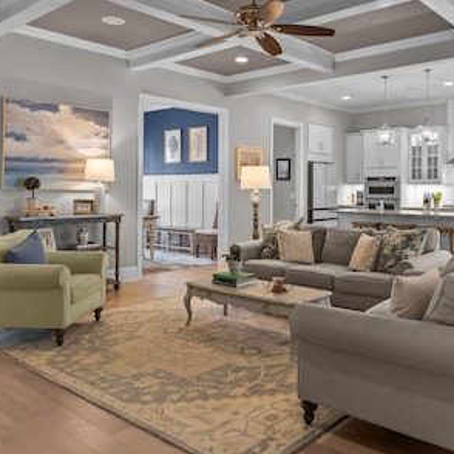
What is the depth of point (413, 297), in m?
2.426
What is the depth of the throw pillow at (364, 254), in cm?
486.3
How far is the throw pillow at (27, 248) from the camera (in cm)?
416.4
